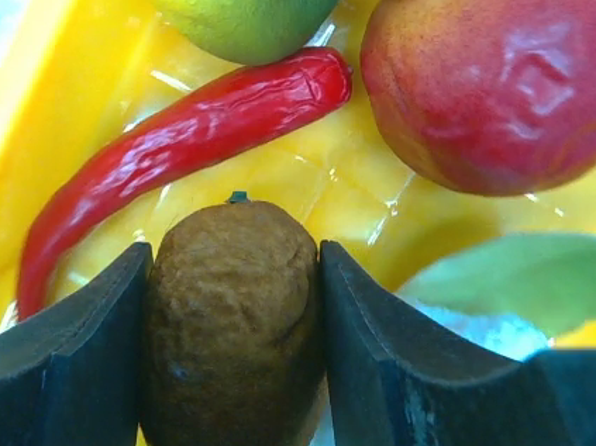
| the red pomegranate-like fruit at pixel (505, 55) depth | 12.6 centimetres |
| the green leaf at pixel (527, 279) depth | 16.4 centimetres |
| the point at (209, 408) depth | 11.2 centimetres |
| the brown fruit at pixel (230, 362) depth | 11.2 centimetres |
| the red chilli at pixel (178, 145) depth | 17.0 centimetres |
| the point at (547, 123) depth | 13.1 centimetres |
| the point at (227, 210)/the point at (395, 138) closer to camera | the point at (227, 210) |
